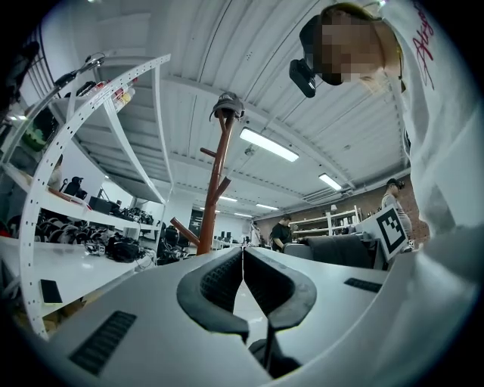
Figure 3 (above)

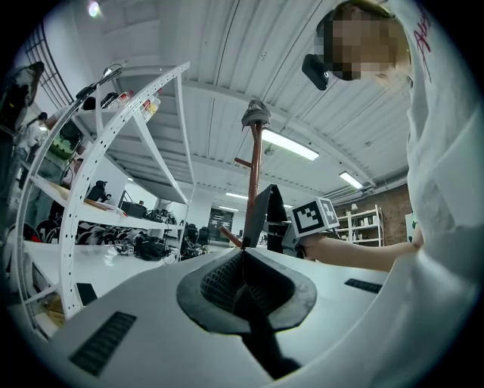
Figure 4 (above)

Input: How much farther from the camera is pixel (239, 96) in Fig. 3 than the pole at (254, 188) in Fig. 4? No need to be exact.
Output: 1.0 m
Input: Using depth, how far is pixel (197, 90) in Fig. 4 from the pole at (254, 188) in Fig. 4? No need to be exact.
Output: about 1.8 m
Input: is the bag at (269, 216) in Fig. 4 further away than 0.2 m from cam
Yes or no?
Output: yes
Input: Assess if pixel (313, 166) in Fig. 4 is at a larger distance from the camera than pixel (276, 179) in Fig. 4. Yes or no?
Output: no
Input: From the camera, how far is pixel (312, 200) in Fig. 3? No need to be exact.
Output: about 4.3 m
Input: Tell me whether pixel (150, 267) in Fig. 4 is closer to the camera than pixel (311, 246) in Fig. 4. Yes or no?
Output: no
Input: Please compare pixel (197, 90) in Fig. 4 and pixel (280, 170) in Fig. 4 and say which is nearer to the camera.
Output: pixel (197, 90) in Fig. 4
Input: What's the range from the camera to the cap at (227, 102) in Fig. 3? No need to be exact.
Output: about 0.4 m
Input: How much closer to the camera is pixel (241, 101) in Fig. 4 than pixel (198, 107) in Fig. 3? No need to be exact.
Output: 0.3 m
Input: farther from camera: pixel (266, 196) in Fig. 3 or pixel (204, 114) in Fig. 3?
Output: pixel (266, 196) in Fig. 3
